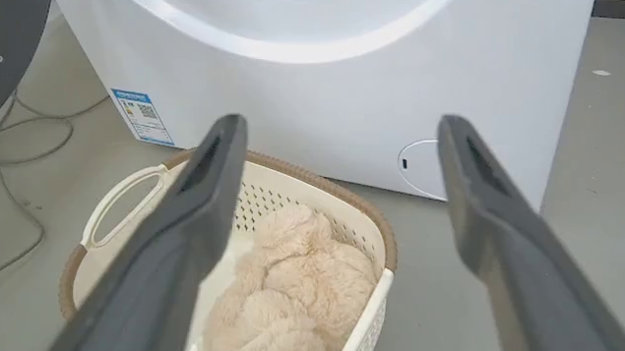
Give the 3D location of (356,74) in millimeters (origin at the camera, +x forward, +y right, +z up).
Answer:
(511, 47, 110)

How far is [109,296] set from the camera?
7.4 centimetres

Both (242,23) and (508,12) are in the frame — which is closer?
(508,12)

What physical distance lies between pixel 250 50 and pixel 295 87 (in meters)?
0.067

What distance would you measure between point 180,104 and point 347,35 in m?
0.291

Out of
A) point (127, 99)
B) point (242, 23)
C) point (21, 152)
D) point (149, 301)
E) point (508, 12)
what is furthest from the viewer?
point (21, 152)

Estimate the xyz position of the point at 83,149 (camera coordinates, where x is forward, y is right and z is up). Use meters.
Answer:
(0.862, -0.401, 0.047)

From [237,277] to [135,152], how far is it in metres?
0.408

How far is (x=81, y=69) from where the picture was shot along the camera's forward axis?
1.039 metres

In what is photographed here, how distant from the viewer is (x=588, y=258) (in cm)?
58.0

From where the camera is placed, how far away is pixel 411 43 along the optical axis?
453 millimetres

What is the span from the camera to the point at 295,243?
496 millimetres

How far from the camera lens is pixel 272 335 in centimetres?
43.8

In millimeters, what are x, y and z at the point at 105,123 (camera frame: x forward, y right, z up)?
(899, -380, 98)

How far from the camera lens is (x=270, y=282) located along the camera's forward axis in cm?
50.7

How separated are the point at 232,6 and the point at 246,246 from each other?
1.020ft

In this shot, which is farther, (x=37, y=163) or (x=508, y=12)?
(x=37, y=163)

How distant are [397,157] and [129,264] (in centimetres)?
53.1

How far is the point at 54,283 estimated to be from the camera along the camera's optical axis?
2.262ft

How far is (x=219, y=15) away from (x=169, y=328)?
517 millimetres

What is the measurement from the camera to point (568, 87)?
16.83 inches

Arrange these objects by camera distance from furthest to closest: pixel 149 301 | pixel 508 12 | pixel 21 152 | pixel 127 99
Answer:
pixel 21 152 > pixel 127 99 > pixel 508 12 > pixel 149 301

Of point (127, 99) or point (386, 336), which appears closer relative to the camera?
point (386, 336)
